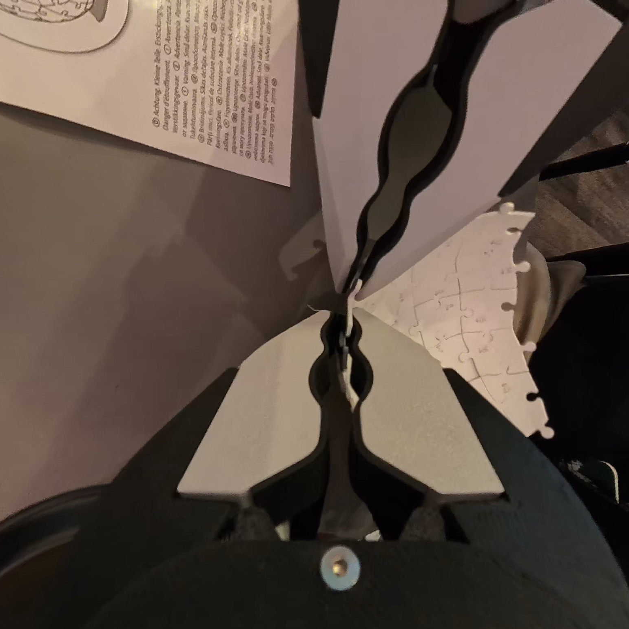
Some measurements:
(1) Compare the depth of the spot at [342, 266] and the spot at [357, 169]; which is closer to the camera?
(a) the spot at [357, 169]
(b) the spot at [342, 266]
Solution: a
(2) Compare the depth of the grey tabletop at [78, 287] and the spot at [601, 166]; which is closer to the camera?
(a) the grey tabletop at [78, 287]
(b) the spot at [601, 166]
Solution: a
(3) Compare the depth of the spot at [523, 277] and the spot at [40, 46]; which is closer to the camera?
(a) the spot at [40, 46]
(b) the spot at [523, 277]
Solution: a
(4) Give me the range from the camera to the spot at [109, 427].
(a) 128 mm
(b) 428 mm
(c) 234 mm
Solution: a
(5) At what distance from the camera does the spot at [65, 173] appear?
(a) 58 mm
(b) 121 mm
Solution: b
